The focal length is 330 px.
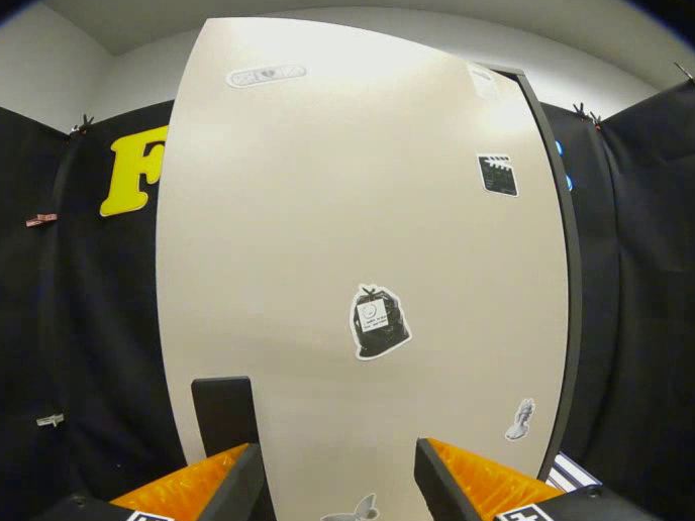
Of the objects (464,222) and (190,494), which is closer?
(190,494)

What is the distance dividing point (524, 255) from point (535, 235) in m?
0.029

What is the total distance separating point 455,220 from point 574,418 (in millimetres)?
975

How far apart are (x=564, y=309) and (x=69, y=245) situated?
112.5 cm

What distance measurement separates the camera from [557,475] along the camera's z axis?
0.383m

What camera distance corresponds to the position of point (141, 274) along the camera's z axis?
0.722m

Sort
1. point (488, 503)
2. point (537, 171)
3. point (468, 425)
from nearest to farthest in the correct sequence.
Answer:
point (488, 503), point (468, 425), point (537, 171)

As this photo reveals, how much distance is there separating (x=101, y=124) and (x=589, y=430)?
199.1cm

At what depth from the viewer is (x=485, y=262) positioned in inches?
10.48

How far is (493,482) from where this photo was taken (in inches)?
3.42

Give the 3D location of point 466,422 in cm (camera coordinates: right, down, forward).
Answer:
(10.7, 15.9, 24.5)

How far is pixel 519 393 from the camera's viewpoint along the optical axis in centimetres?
25.6

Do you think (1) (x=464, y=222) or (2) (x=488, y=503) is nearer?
(2) (x=488, y=503)

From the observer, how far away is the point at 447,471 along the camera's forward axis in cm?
10.2

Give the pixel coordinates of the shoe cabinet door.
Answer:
(349, 264)

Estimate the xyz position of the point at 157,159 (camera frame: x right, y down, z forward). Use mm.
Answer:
(-510, -341, 765)

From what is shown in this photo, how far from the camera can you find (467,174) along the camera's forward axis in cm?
27.6

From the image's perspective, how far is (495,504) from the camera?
7.2 cm
